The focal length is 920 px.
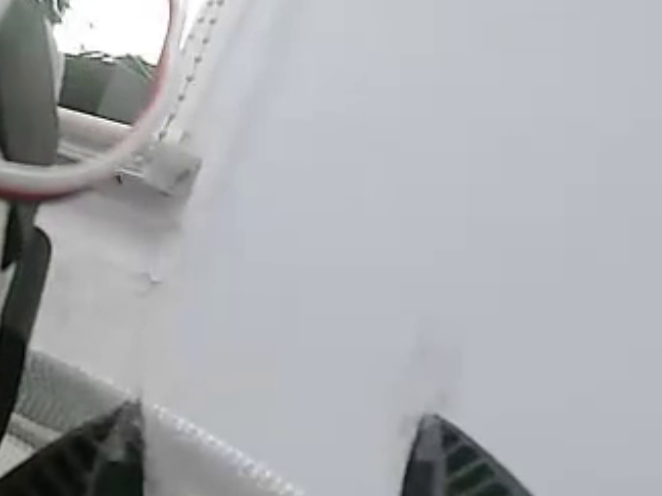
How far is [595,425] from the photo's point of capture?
1.332 ft

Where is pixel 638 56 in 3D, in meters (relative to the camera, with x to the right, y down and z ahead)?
(0.137, -0.087, 0.437)

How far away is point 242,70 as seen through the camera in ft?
1.792

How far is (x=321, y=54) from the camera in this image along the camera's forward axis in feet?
1.711

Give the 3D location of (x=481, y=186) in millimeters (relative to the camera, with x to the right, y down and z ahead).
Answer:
(72, -30, 456)

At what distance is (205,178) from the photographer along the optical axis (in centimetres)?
53.8

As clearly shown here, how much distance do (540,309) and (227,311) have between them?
0.171 meters

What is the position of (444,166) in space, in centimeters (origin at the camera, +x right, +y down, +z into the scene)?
(5.6, -4.1, 46.8)

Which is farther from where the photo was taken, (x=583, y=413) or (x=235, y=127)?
(x=235, y=127)

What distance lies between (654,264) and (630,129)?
0.206ft

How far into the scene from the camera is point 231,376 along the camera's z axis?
1.633 ft

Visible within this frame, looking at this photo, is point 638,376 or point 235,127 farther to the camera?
point 235,127

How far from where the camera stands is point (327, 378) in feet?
1.544

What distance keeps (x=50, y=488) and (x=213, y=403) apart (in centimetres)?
40.0

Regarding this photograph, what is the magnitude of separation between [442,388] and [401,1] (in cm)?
21.0

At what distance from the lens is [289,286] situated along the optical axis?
495 millimetres

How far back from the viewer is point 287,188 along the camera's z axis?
509mm

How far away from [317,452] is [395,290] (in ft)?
0.294

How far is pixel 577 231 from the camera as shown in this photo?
0.429 meters

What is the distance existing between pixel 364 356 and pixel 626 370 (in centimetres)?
12.1
